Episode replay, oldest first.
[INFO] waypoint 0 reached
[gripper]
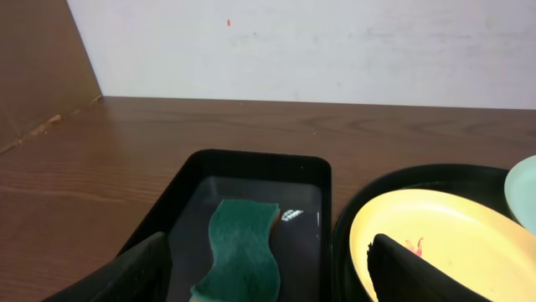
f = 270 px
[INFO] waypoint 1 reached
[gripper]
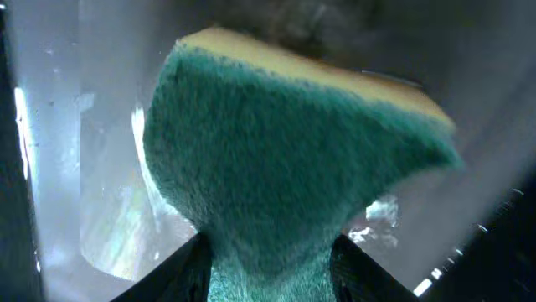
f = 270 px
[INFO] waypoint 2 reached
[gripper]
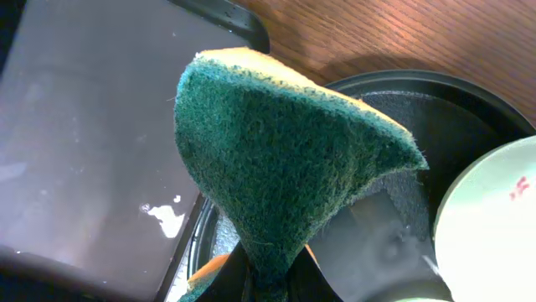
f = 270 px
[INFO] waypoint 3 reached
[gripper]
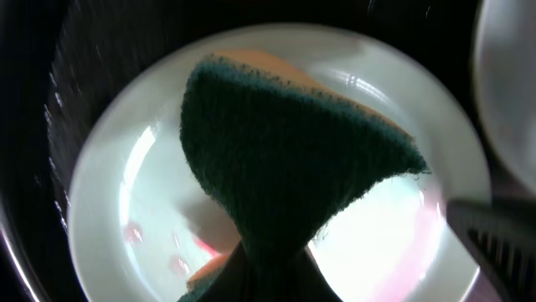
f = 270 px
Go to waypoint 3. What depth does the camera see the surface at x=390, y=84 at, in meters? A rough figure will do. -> Estimated at 0.12 meters.
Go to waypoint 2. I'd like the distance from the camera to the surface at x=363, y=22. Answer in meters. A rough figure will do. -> Estimated at 0.23 meters.
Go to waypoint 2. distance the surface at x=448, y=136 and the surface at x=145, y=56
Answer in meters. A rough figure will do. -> 0.28 meters or so.
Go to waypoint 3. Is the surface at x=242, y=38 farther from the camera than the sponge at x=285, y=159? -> yes
